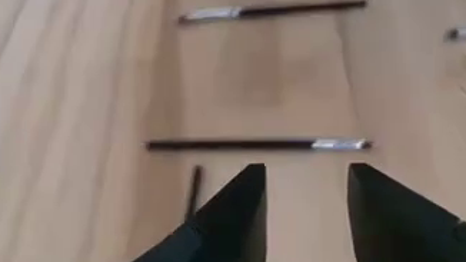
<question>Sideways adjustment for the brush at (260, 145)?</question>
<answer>1.5 centimeters to the left.</answer>
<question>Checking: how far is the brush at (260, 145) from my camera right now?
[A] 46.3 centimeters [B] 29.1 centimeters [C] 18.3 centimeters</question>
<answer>B</answer>
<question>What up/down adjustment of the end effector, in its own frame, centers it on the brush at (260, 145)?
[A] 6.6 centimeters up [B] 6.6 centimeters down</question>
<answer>B</answer>
